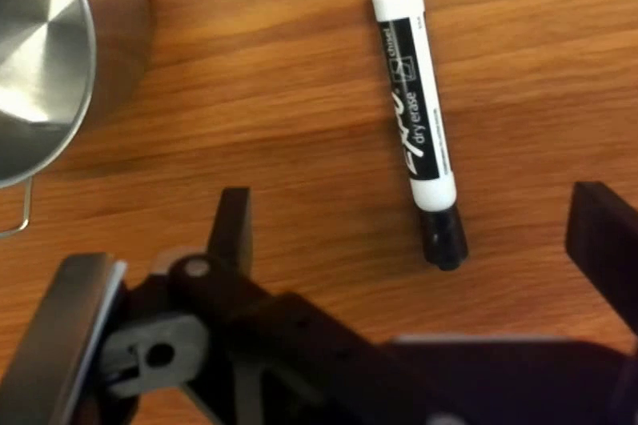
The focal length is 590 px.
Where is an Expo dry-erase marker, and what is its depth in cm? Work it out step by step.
Position in the image: (414, 109)
Opposite edges: (397, 126), (442, 118)
Span in the image = √((442 − 397)² + (126 − 118)²) = 46 px
True span ≈ 1.7 cm
Distance = focal length × true span / span in the image = 590 × 1.7 / 46 = 21.8 cm
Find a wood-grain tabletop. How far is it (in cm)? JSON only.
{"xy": [278, 50], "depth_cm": 23.8}
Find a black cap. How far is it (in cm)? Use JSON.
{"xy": [443, 240], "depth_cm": 23.8}
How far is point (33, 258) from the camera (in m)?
0.27
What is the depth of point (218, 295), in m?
0.10
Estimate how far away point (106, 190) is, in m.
0.26
